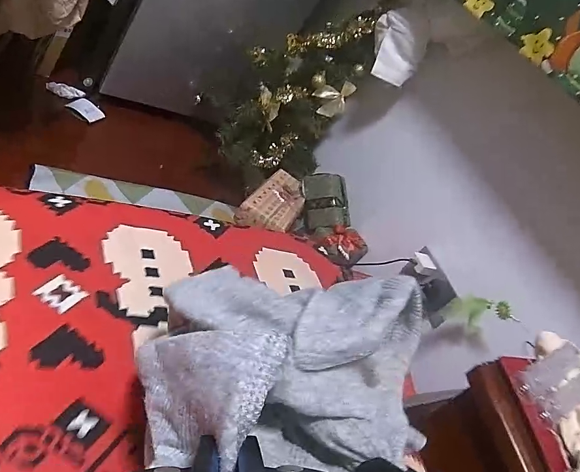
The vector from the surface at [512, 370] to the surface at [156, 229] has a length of 0.5 m.
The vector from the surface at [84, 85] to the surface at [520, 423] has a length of 1.5 m.
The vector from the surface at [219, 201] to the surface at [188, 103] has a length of 0.4 m.
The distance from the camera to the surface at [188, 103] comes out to 1.6 m.
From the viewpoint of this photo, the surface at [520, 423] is 0.5 m away.
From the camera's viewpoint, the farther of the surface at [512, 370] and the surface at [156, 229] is the surface at [512, 370].
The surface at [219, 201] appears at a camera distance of 1.4 m.
